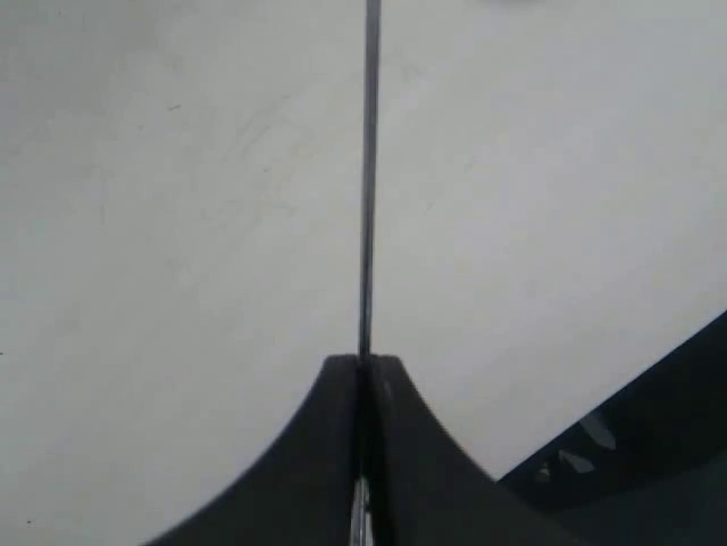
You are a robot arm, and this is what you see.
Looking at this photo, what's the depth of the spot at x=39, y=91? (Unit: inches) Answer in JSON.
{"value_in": 9.1}
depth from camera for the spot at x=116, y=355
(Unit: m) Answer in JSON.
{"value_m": 0.273}
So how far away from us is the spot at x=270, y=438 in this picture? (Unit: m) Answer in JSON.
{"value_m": 0.292}
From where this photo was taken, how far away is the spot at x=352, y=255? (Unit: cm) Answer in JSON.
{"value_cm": 26.0}
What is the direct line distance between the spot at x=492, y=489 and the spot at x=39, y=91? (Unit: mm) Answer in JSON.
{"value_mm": 238}
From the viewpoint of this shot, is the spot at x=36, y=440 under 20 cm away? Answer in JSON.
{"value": false}
